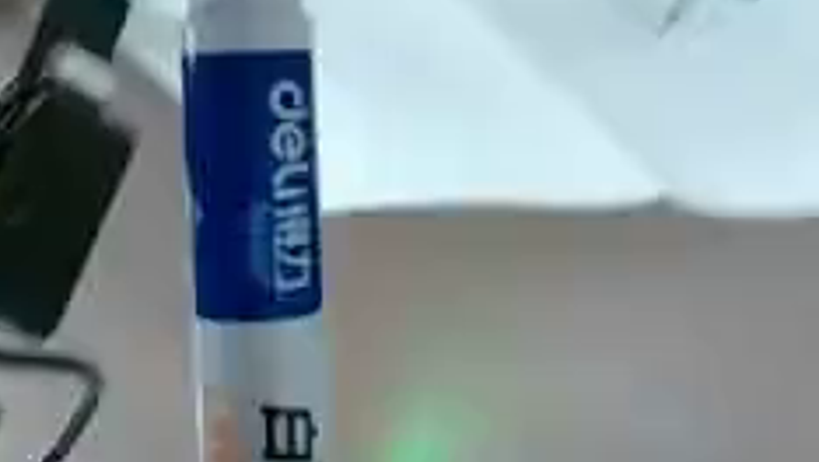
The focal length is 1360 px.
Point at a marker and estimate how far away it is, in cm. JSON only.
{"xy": [253, 141], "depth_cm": 14.0}
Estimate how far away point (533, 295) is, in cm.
45.7
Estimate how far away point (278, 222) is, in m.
0.14
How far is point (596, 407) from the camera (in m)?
0.53
